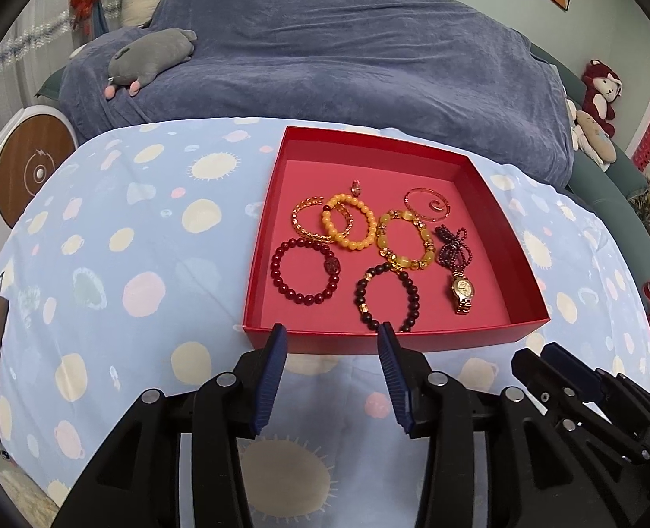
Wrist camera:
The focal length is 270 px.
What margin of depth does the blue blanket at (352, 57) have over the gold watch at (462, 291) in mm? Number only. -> 621
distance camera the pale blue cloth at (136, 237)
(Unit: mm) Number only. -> 228
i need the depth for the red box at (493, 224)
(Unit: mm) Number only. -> 253
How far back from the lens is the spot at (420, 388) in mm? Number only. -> 74
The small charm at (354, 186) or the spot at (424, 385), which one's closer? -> spot at (424, 385)
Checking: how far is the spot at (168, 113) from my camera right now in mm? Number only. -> 678
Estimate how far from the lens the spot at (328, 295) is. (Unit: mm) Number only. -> 212
